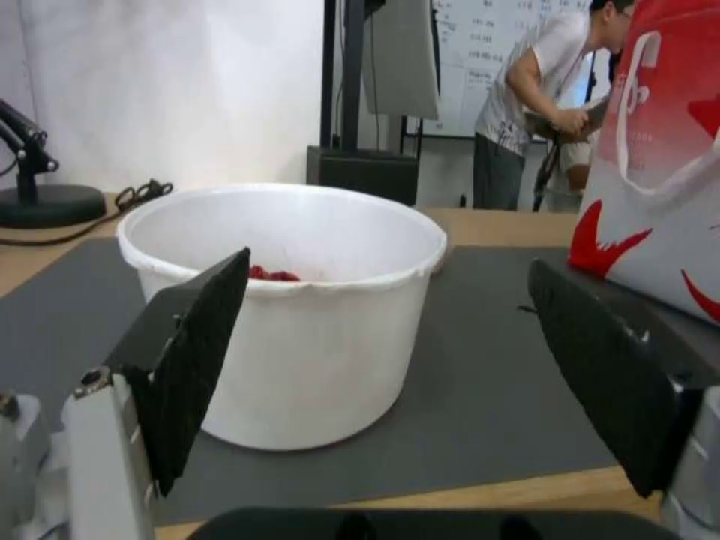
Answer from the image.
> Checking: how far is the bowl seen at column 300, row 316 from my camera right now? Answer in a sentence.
The bowl seen at column 300, row 316 appears at a camera distance of 18.1 cm.
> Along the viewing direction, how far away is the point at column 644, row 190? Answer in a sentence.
The camera is separated from the point at column 644, row 190 by 40.7 cm.
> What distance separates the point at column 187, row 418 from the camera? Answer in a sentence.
The camera is separated from the point at column 187, row 418 by 8.7 cm.
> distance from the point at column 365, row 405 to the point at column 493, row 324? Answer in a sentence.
The segment joining the point at column 365, row 405 and the point at column 493, row 324 has a length of 21.3 cm.
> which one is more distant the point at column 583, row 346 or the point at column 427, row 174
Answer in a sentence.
Depth comparison of the point at column 583, row 346 and the point at column 427, row 174: the farther is the point at column 427, row 174.
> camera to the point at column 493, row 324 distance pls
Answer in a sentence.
The camera sees the point at column 493, row 324 at a depth of 38.8 cm.
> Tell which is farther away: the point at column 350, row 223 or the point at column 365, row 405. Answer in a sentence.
From the camera's viewpoint, the farther of the point at column 350, row 223 and the point at column 365, row 405 is the point at column 350, row 223.
